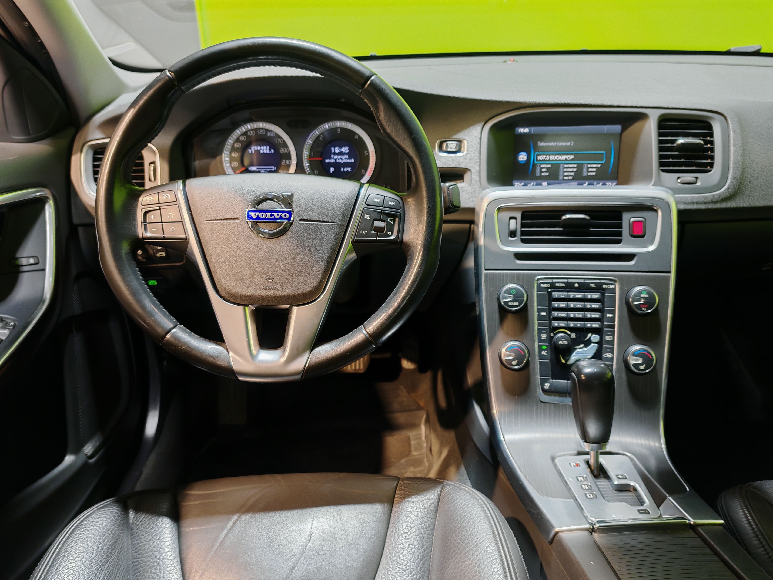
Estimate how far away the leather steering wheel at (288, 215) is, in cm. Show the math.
Edge pixels: (95, 208), (441, 208)
Actual span ≈ 38.6 cm
Span in pixels = 441 - 95 = 346 px
Focal length ≈ 600 px
Depth = focal length × actual span / span in pixels = 600 × 38.6 / 346 = 66.9 cm
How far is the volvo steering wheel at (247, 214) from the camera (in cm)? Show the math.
Edge pixels: (95, 210), (441, 210)
Actual span ≈ 38.6 cm
Span in pixels = 441 - 95 = 346 px
Depth = focal length × actual span / span in pixels = 600 × 38.6 / 346 = 66.9 cm
